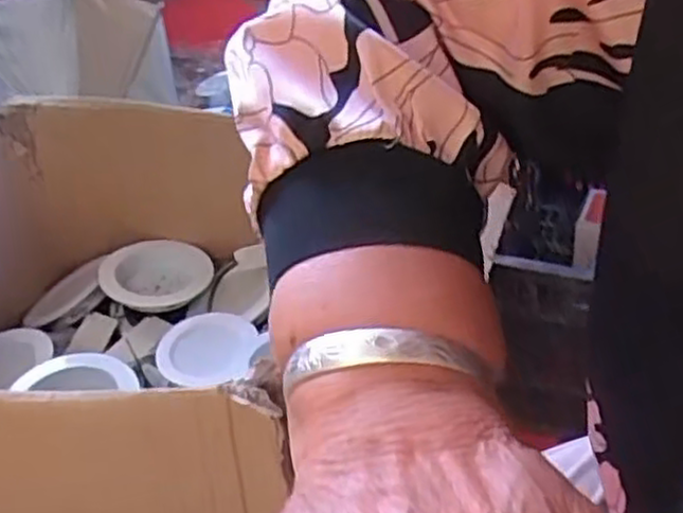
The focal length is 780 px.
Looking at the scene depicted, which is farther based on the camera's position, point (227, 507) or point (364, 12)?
point (227, 507)

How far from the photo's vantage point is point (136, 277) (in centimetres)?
102.0

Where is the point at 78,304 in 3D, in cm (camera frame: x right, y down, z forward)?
(-33.0, 6.0, 100.9)

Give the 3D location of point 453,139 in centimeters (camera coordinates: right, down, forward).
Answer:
(3.7, -3.9, 25.8)

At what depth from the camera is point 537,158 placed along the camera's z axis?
304mm

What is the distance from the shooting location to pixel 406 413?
8.02 inches

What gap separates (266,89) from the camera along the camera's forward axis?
26.8cm

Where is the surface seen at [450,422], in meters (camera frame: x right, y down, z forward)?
(0.028, 0.042, 0.201)

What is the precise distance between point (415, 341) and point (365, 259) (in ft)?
0.099

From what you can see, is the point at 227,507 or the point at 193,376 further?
the point at 193,376

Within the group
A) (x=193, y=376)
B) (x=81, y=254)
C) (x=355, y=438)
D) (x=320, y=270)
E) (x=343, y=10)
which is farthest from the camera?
(x=81, y=254)

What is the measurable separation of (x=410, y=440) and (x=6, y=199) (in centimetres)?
88.5

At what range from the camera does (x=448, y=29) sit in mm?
272

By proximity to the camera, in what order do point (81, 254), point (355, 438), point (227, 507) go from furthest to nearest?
point (81, 254), point (227, 507), point (355, 438)

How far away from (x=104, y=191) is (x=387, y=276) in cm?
85.3

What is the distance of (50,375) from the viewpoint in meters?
0.844

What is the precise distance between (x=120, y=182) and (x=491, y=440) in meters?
0.885

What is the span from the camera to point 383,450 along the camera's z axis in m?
0.198

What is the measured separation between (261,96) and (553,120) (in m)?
0.109

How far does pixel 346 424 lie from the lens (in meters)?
0.209

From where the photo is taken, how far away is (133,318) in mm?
1000
